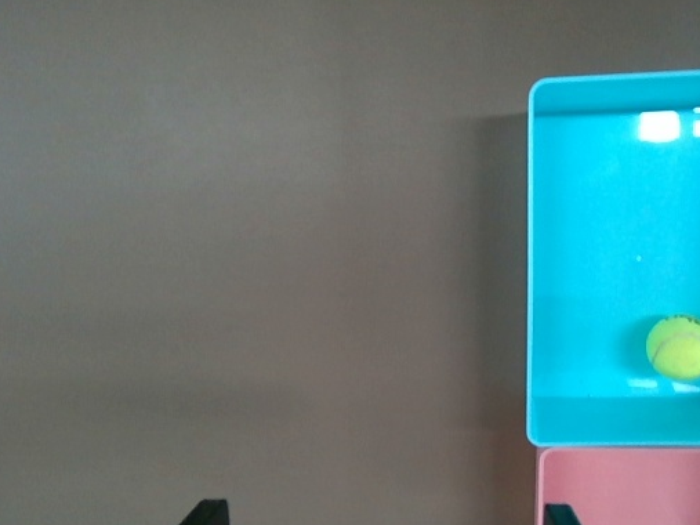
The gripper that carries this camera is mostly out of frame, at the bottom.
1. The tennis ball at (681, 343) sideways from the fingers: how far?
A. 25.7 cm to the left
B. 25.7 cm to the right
B
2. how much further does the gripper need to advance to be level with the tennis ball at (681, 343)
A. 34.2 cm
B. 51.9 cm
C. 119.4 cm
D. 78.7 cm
A
